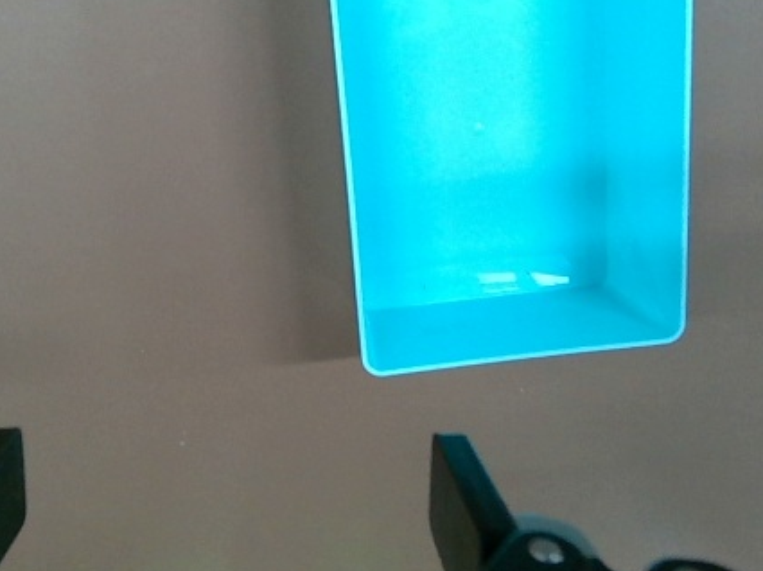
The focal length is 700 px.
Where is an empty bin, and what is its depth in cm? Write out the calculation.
Pixel: (519, 334)
Opposite edges: (344, 146), (691, 116)
Span in the image = √((691 - 344)² + (146 - 116)²) = 348 px
True span ≈ 25.2 cm
Distance = focal length · true span / span in the image = 700 · 25.2 / 348 = 50.7 cm
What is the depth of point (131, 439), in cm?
63.1
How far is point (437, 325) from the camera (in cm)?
57.3
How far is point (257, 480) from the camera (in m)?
0.642
